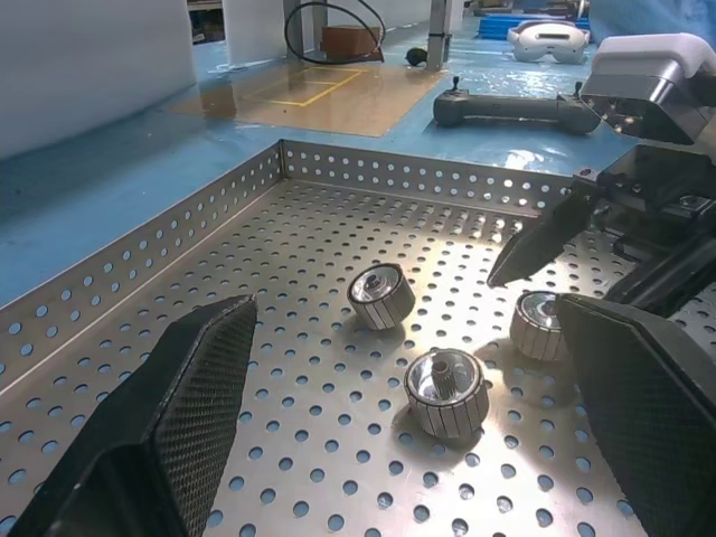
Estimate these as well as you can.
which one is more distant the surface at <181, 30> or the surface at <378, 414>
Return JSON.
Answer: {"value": "surface at <181, 30>"}
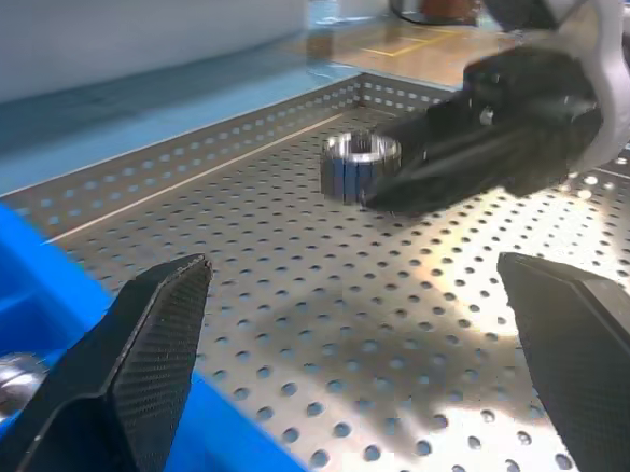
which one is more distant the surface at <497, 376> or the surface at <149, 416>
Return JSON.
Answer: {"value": "surface at <497, 376>"}
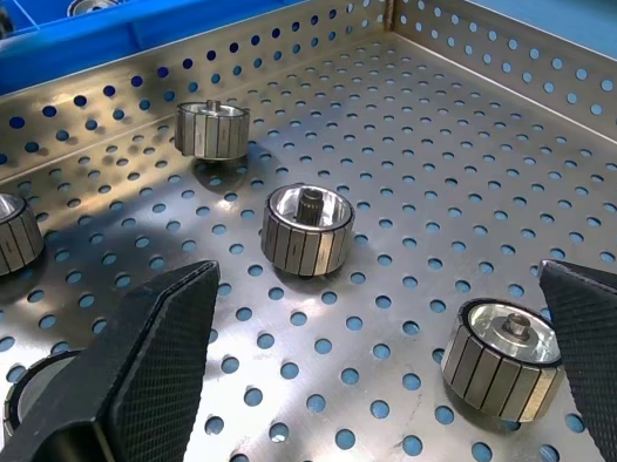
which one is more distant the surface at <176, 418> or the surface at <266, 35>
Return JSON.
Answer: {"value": "surface at <266, 35>"}
